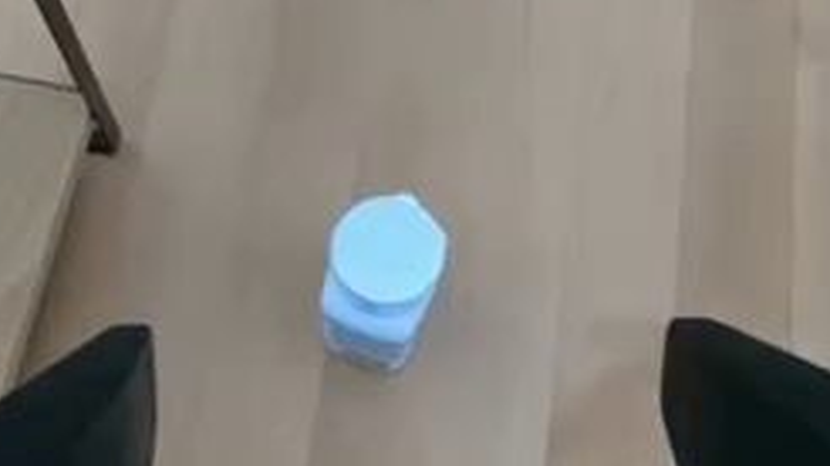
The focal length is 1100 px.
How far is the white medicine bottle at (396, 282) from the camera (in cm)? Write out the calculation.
True span ~ 3.7 cm
Edges: (331, 261), (434, 295)
Span in pixels = sqrt((434 - 331)**2 + (295 - 261)**2) = 108 px
Depth = focal length * true span / span in pixels = 1100 * 3.7 / 108 = 37.7 cm
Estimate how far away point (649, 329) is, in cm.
45.4
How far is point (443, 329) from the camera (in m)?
0.455
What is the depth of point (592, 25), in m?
0.505
